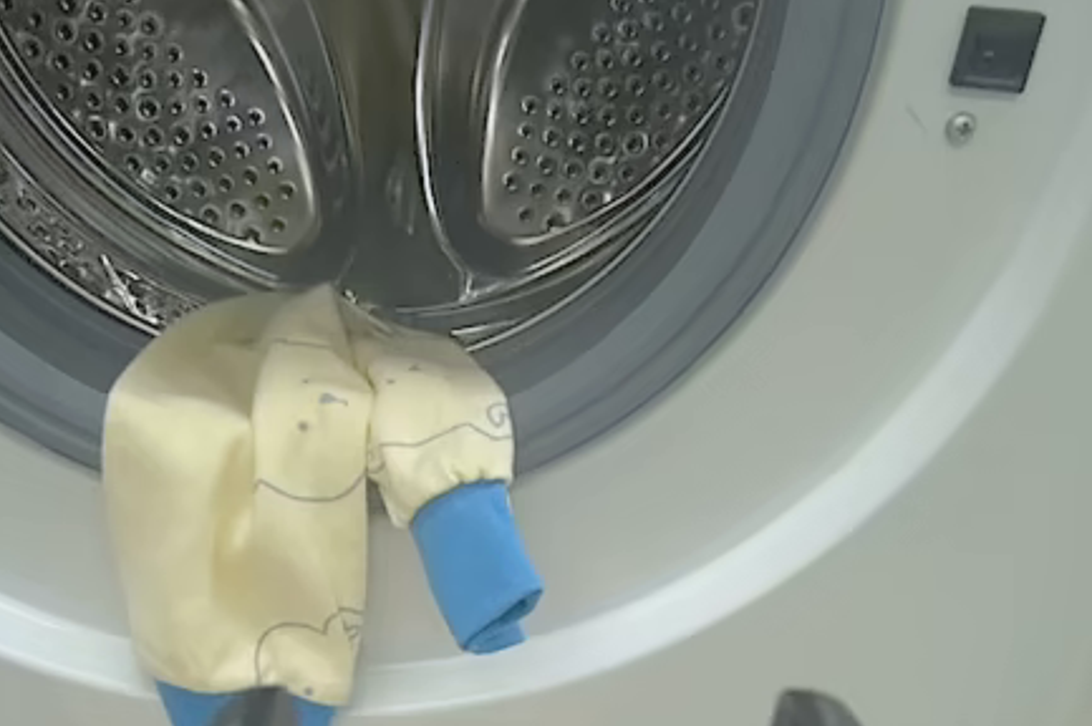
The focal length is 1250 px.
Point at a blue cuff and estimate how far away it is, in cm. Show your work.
Location: (467, 528)
Edges: (451, 489), (507, 646)
Span in the image = √((507 − 451)² + (646 − 489)²) = 167 px
Real span ≈ 5.6 cm
Distance from the camera = focal length × real span ÷ span in the image = 1250 × 5.6 ÷ 167 = 41.9 cm
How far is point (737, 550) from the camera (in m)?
0.445
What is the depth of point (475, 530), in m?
0.399
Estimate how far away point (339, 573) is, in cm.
43.5
